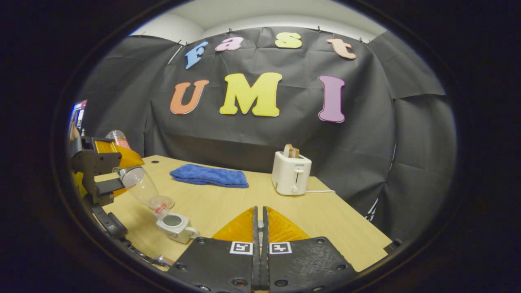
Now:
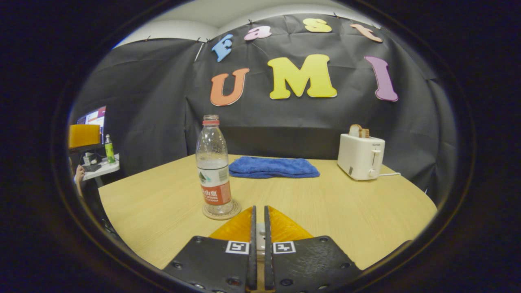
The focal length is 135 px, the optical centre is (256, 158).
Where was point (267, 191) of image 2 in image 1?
[197, 196]
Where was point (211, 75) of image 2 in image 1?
[176, 82]
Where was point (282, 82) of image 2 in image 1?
[232, 98]
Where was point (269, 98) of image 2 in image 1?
[219, 112]
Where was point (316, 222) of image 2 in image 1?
hidden
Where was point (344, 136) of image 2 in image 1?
[277, 154]
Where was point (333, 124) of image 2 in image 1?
[270, 142]
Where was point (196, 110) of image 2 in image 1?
[157, 114]
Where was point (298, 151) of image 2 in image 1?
[237, 163]
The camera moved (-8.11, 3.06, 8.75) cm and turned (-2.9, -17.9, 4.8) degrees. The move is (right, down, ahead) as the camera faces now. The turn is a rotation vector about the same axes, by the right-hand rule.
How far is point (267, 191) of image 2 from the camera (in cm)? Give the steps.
Same point in image 1: (197, 196)
Lens distortion: too large to triangulate
Depth ≈ 35.7 cm
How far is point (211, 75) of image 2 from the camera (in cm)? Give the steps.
Same point in image 1: (176, 82)
Lens distortion: too large to triangulate
Depth ≈ 73.5 cm
